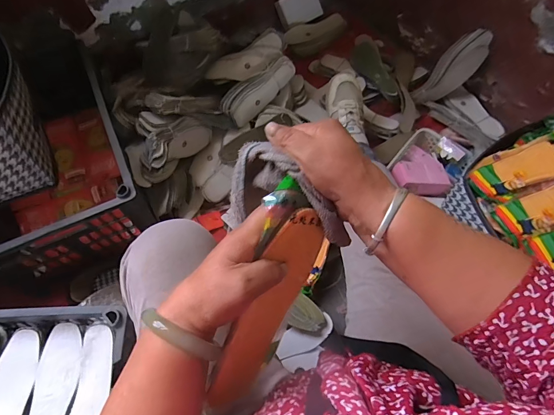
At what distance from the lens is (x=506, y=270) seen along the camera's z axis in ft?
0.898

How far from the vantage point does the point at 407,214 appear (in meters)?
0.277

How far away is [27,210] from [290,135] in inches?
32.30

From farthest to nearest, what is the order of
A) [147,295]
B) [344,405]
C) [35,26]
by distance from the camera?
1. [35,26]
2. [147,295]
3. [344,405]

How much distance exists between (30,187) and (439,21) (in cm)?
116.4

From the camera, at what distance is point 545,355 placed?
26.1 cm

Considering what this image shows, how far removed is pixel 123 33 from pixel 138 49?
0.381ft

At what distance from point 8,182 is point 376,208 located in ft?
2.084

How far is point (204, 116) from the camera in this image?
2.989 ft

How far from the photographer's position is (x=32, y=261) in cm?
70.3

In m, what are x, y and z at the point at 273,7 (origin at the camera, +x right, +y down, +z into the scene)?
(-0.013, -0.702, 1.221)

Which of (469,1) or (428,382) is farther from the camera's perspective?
(469,1)

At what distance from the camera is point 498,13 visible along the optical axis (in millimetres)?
934

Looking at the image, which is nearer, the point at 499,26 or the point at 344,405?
the point at 344,405

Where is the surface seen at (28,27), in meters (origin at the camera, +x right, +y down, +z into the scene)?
(-0.586, -0.424, 0.791)

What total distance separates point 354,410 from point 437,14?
1.169 meters

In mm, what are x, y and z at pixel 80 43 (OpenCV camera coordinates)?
(-477, -397, 818)

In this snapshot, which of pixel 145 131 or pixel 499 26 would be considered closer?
pixel 145 131

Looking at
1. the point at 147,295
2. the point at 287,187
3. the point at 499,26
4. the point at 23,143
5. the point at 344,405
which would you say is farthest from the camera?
the point at 499,26

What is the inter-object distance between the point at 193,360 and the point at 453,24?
1.165 meters

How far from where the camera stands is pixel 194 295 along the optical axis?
0.265 meters

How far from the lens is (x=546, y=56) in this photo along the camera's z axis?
0.896m

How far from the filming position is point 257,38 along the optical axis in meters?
1.014
